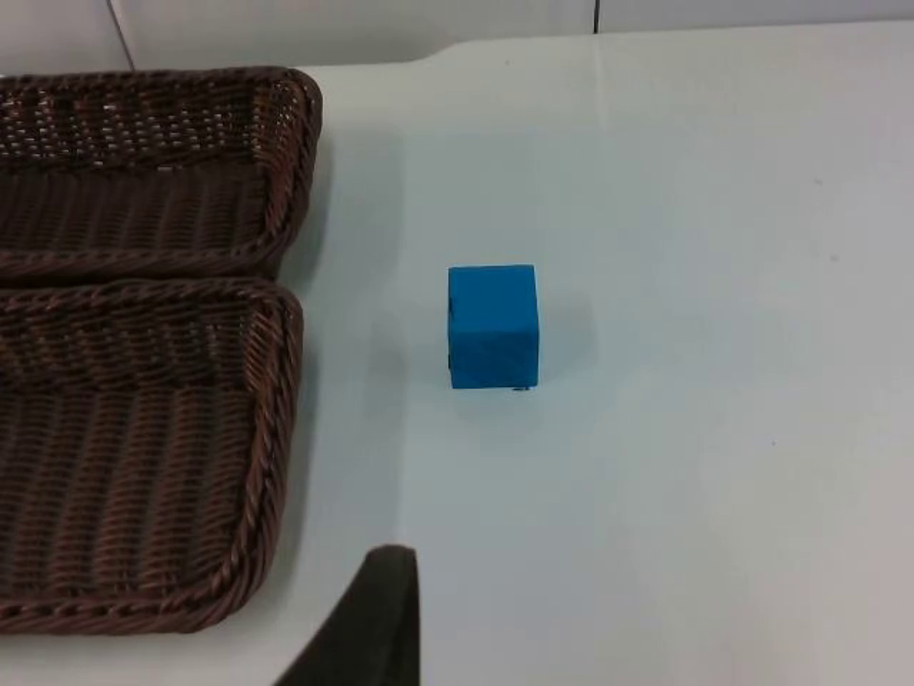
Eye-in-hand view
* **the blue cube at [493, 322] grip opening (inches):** 1.8
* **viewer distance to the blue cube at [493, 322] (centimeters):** 45.5
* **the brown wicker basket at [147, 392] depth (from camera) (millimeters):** 486
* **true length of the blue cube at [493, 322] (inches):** 2.6
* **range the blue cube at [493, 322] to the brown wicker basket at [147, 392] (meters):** 0.197
